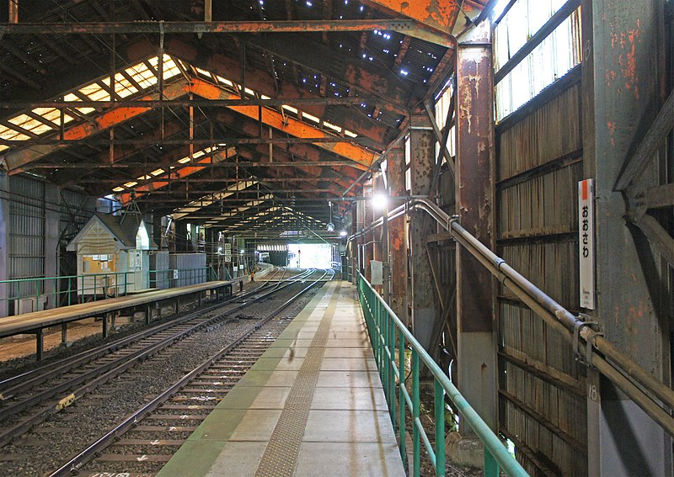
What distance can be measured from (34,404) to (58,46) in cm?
882

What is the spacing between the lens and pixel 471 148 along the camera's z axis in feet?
19.0

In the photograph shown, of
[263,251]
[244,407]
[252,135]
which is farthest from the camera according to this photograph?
[263,251]

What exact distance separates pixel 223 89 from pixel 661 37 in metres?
14.3

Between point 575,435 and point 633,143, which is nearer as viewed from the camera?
point 633,143

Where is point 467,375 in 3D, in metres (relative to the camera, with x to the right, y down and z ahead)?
(1.85, 1.95, 5.80)

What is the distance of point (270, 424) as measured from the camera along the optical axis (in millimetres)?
4664

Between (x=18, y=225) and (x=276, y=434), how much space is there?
16.1 m

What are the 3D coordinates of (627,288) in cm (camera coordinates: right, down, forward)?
(228, 39, 322)

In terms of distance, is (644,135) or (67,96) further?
(67,96)

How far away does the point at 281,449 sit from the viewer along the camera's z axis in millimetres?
4027

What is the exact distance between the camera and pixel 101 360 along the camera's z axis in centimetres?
1003

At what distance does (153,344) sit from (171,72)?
31.7 ft

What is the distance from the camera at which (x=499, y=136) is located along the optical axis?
5891 mm

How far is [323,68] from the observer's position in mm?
8992

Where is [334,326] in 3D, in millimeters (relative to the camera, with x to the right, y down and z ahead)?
(-59, 2463, 11375)

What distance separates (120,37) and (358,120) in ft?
23.4

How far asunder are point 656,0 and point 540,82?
1543mm

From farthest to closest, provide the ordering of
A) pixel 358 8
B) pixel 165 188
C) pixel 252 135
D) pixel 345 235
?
pixel 345 235, pixel 165 188, pixel 252 135, pixel 358 8

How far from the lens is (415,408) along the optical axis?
349cm

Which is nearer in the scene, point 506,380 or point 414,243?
point 506,380

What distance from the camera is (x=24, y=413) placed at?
678 cm

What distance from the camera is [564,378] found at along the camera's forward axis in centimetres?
433
